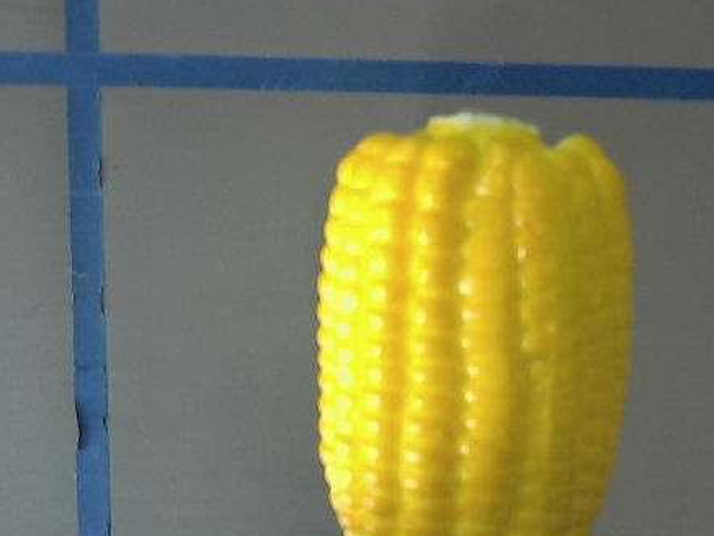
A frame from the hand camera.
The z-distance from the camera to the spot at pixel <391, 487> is 4.5 inches.
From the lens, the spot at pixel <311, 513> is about 9.6 inches away.
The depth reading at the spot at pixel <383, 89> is 8.9 inches.
